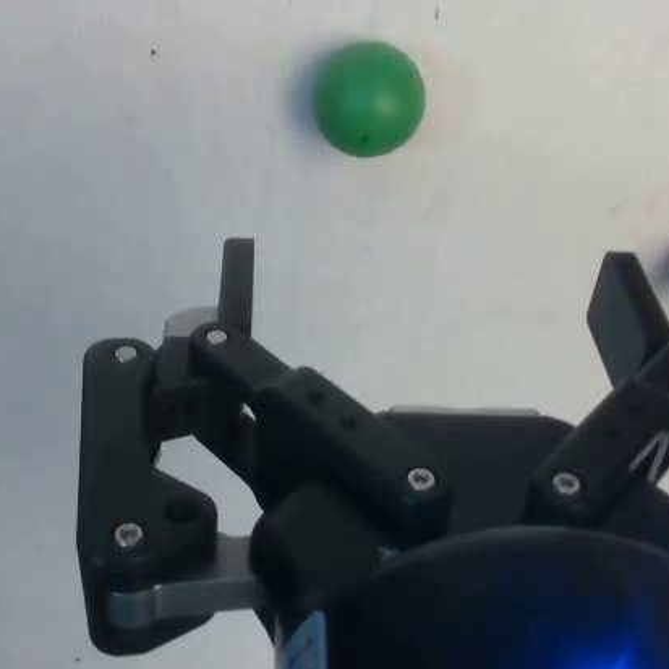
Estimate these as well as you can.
the green ball span across: 4.3cm
